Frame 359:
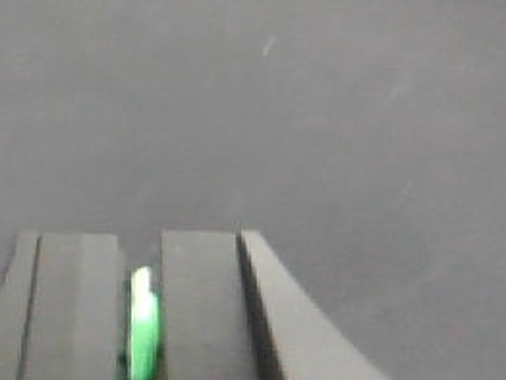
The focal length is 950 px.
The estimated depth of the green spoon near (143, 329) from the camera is 9.9 cm.
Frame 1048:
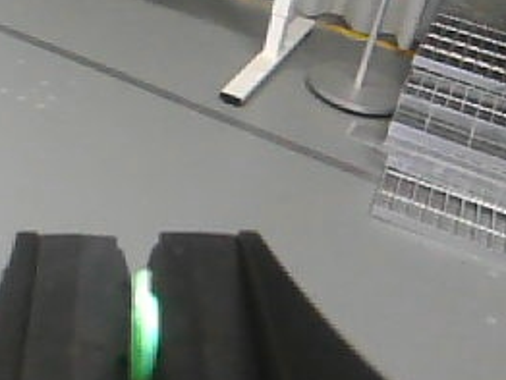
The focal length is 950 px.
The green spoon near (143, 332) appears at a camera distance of 10.0 cm.
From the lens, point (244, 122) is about 240.2 cm away.
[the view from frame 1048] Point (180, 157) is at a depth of 219.8 cm.
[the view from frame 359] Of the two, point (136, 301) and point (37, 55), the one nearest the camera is point (136, 301).
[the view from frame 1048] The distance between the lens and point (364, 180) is 230.5 cm.
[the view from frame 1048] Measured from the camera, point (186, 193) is 208.0 cm away.
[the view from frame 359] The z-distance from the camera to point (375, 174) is 44.4 cm.
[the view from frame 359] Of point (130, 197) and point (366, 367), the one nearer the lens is point (366, 367).
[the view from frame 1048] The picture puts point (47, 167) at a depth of 204.0 cm.
